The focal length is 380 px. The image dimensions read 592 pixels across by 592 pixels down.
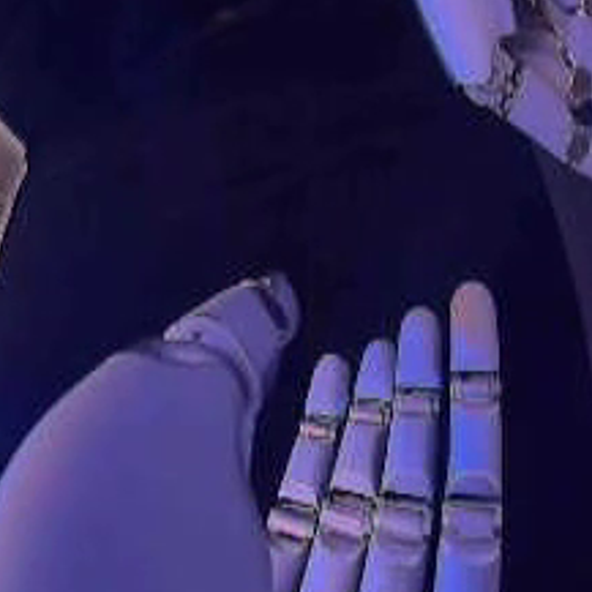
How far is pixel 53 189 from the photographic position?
131.1 centimetres

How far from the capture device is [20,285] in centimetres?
115.9

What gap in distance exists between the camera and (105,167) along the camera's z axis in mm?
1229

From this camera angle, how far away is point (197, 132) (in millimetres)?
1135

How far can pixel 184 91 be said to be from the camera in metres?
1.252

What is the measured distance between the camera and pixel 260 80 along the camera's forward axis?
3.792ft

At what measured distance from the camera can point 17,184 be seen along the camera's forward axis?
4.906 feet

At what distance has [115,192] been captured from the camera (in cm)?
115.1
